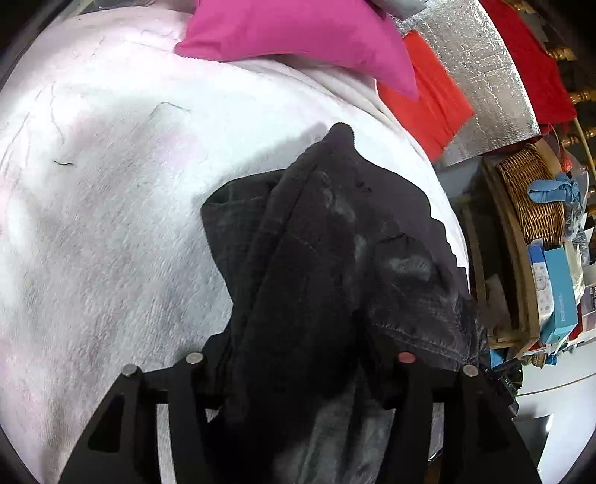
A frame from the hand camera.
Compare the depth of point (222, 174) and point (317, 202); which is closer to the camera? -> point (317, 202)
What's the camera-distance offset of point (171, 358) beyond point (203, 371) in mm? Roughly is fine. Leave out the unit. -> 24
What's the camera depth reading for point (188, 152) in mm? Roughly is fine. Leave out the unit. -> 124
